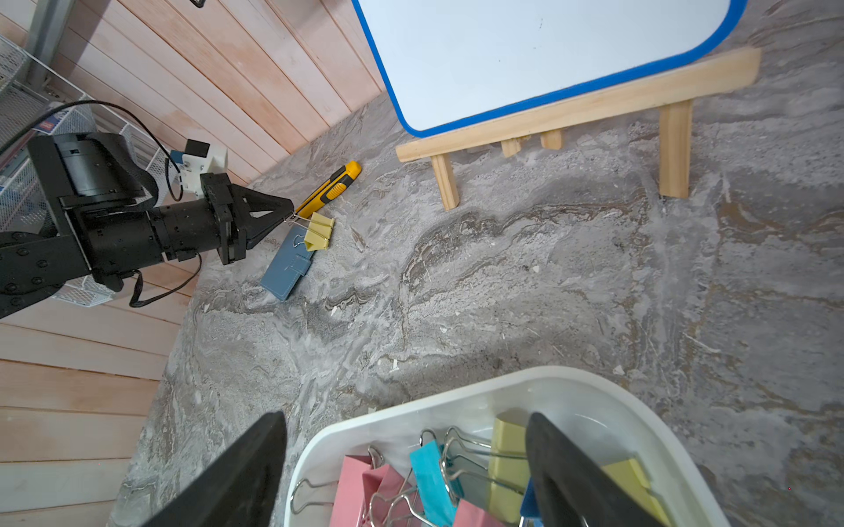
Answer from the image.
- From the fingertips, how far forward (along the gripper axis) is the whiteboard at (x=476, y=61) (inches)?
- 7.5 inches
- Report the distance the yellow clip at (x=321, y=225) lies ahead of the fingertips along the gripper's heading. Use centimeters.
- 35.3 centimeters
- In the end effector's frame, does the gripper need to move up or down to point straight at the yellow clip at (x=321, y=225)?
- down
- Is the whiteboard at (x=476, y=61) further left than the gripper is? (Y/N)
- N
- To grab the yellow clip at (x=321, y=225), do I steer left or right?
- left
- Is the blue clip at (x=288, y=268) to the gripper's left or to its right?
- left
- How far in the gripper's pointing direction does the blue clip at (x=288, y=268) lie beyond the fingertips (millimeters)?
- 334 millimeters
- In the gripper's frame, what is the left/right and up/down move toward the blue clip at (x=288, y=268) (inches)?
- left by 7.1 inches, then down by 4.9 inches
